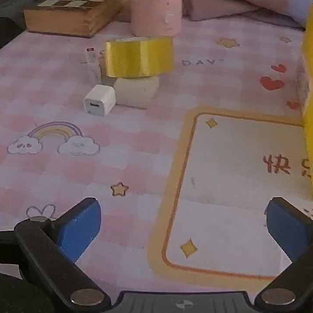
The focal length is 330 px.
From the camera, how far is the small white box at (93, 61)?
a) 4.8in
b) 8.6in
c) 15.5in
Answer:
c
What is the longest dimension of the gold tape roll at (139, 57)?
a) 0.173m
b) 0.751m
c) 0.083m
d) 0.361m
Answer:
c
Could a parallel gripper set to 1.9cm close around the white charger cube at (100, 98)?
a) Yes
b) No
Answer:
b
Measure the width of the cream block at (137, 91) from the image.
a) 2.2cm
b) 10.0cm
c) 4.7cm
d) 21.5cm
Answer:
c
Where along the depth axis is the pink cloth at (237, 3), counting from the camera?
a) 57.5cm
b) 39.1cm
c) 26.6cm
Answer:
a
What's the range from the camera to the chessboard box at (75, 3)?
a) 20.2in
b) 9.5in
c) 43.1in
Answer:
a
